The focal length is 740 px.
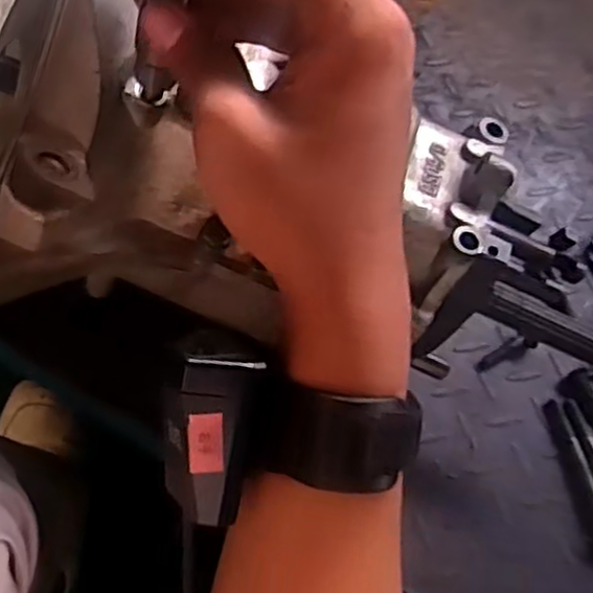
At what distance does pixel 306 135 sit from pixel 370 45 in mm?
33

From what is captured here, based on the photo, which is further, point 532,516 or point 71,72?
point 532,516

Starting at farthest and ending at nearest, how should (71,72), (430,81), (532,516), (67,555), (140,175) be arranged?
(67,555)
(430,81)
(532,516)
(140,175)
(71,72)

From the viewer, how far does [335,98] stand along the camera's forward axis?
0.249 m

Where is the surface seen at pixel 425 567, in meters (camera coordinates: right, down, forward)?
(0.073, 0.160, 0.452)

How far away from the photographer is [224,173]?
25.6 cm

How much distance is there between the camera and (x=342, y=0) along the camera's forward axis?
24.5cm

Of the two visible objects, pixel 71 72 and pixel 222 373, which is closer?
pixel 222 373

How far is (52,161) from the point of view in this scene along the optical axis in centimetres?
32.5

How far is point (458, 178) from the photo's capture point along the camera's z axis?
0.377m

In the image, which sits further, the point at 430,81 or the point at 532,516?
the point at 430,81

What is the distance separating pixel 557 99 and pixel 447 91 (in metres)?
0.085

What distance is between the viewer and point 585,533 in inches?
19.71

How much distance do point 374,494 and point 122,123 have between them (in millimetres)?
193

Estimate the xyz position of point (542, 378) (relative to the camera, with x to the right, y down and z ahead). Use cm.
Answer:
(16.2, 5.6, 54.2)

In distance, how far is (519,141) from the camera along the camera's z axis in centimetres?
62.5

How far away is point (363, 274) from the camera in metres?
0.262

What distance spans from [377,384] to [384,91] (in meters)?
0.100

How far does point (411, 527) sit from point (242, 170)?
0.288 metres

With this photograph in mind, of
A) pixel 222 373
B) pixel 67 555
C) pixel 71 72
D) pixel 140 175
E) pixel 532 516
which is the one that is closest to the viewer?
pixel 222 373

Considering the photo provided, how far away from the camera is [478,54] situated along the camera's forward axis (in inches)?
26.36

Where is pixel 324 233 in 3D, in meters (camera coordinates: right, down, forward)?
(0.008, -0.021, 0.256)

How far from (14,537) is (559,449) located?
355 millimetres
